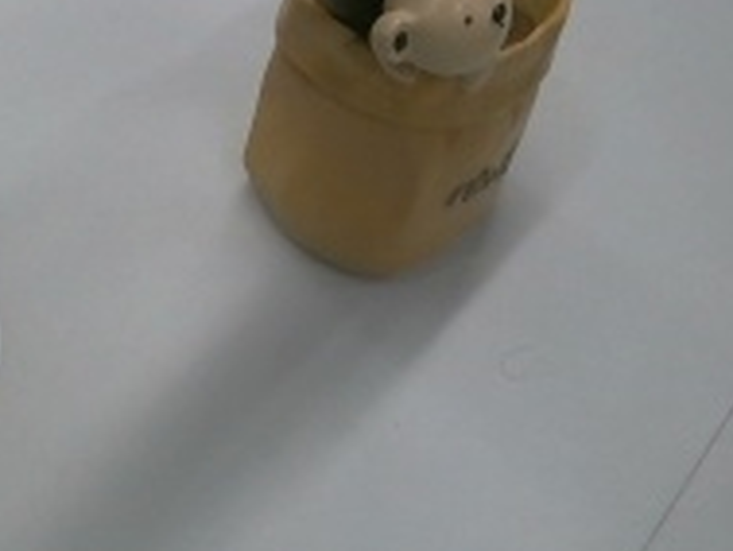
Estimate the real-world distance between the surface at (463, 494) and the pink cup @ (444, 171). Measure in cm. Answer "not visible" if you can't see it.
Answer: not visible
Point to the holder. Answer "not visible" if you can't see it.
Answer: (397, 153)
